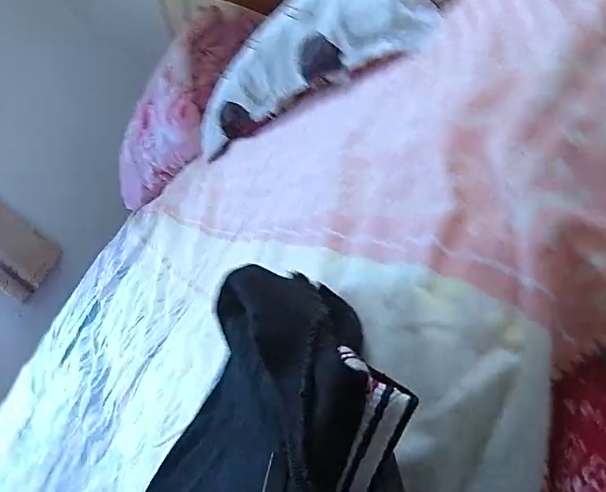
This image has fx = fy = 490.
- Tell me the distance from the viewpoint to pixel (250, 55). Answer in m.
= 0.730
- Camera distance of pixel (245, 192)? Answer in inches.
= 24.3
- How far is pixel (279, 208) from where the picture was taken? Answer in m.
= 0.430
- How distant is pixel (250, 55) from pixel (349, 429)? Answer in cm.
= 72.4
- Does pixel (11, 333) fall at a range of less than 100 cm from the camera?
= No.
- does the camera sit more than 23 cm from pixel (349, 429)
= No.
